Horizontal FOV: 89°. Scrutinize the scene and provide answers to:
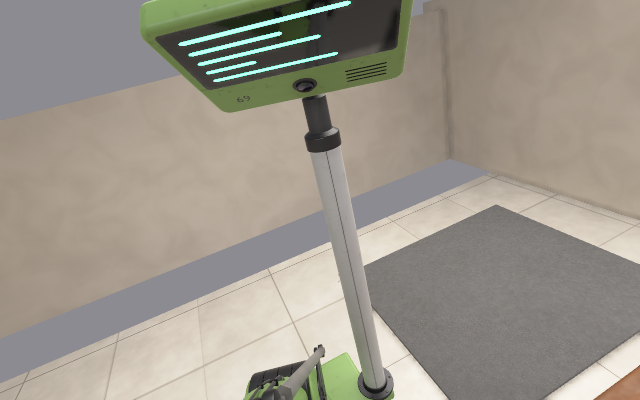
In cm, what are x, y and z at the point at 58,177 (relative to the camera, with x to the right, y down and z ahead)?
(-200.0, -17.2, 252.1)

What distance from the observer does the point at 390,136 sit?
353.3cm

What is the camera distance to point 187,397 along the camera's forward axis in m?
1.879

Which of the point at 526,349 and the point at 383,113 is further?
the point at 383,113

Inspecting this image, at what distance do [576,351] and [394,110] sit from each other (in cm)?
252.7

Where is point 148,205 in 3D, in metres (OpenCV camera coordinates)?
(-1.477, 0.047, 2.838)

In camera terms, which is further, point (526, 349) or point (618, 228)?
point (618, 228)

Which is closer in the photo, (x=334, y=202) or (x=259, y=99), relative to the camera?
(x=259, y=99)

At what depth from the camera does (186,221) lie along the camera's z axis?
9.876 feet

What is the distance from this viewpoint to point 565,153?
2.656m

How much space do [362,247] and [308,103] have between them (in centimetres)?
237.7

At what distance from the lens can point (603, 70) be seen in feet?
7.283

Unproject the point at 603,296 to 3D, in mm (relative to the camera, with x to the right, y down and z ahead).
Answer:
(1591, 541, 1849)

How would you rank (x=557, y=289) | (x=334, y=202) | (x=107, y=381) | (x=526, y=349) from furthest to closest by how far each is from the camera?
(x=107, y=381)
(x=557, y=289)
(x=526, y=349)
(x=334, y=202)

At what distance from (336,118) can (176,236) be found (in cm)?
187.3

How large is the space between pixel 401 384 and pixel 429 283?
2.421 feet

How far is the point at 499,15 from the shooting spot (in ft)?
9.020

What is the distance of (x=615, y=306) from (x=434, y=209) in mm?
1464

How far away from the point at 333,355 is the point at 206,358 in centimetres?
82.8

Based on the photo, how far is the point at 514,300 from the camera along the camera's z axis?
1955mm

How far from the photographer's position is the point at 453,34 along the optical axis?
10.668ft

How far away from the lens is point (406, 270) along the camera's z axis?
238.5 cm

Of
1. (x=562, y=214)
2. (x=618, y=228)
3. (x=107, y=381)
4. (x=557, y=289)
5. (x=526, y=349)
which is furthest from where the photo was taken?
(x=562, y=214)
